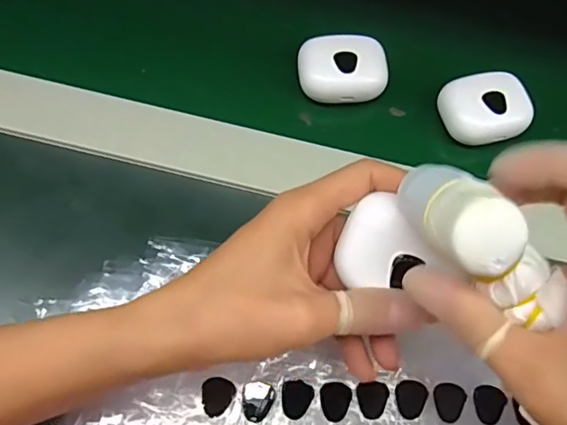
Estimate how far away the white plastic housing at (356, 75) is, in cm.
35.0
